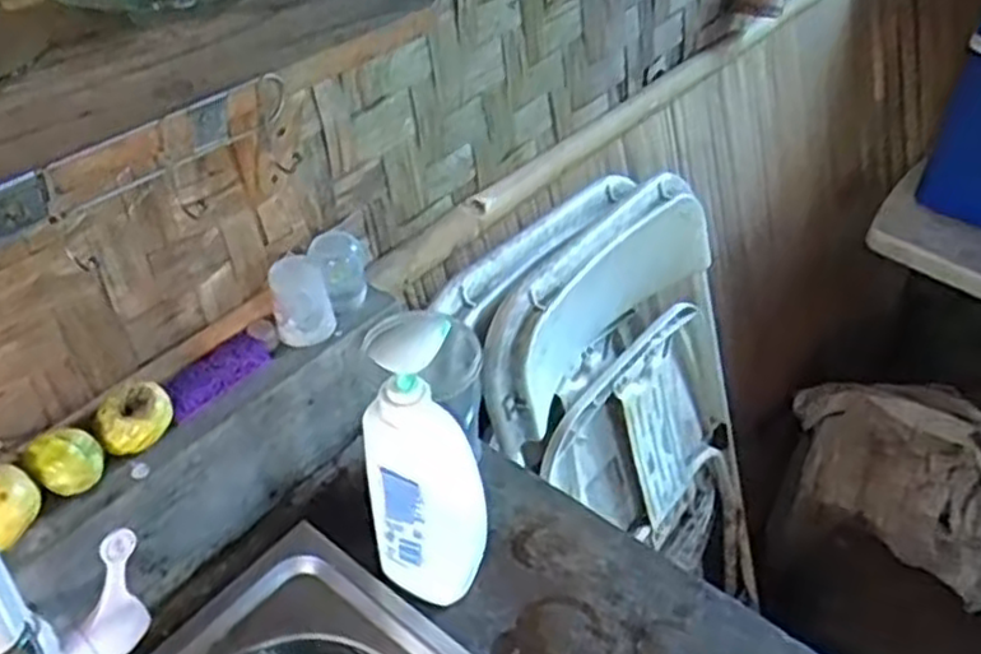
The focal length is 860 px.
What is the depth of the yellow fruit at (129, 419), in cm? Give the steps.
Edges: (94, 418), (173, 418)
Actual size ≈ 6.1 cm
Size in the image = 173 - 94 = 79 px
Distance = focal length · actual size / size in the image = 860 · 6.1 / 79 = 66.4 cm
